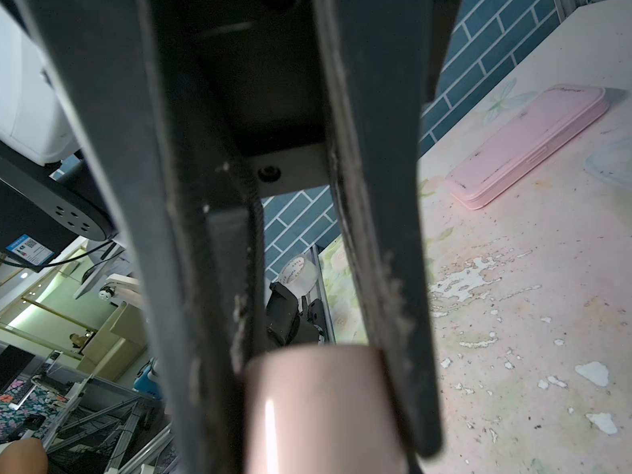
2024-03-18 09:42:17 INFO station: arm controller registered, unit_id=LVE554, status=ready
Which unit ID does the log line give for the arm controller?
LVE554
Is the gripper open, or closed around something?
The gripper is closed around a shiny pink object.
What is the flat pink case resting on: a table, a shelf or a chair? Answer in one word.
Table
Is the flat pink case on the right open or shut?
It is shut.
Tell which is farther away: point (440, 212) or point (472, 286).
Point (440, 212).
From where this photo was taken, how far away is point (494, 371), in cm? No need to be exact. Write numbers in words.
Twenty-seven centimetres.
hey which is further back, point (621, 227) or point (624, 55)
Point (624, 55).
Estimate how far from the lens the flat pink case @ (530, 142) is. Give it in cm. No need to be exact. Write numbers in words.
Thirty-eight centimetres.
